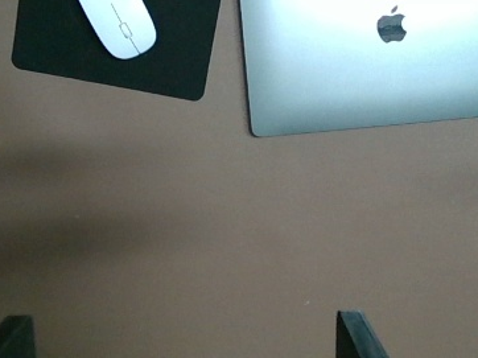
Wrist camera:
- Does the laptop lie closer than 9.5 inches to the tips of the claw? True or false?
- false
